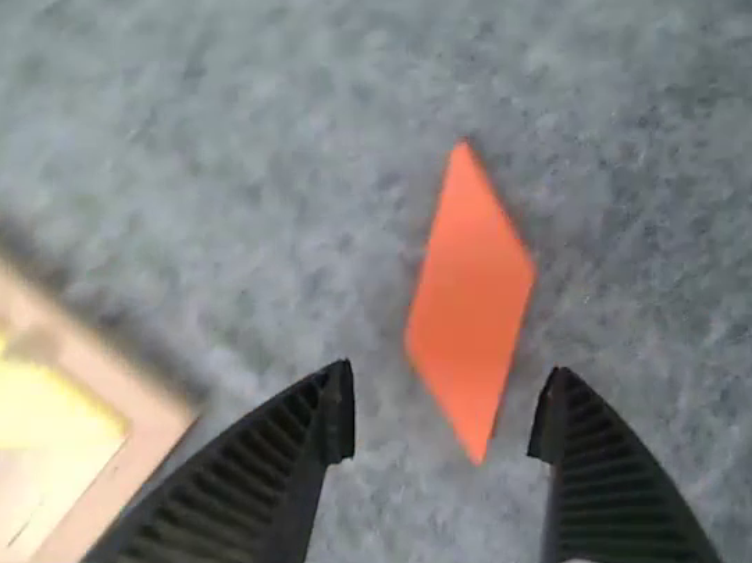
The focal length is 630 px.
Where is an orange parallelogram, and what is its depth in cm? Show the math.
Location: (470, 298)
Endpoints: (418, 288), (524, 316)
Span in pixels = sqrt((524 - 418)^2 + (316 - 288)^2) = 110 px
True span: about 2.6 cm
Depth = focal length * true span / span in pixels = 630 * 2.6 / 110 = 14.9 cm
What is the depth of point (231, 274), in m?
0.15
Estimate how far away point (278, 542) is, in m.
0.09
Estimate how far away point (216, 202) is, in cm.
15.1
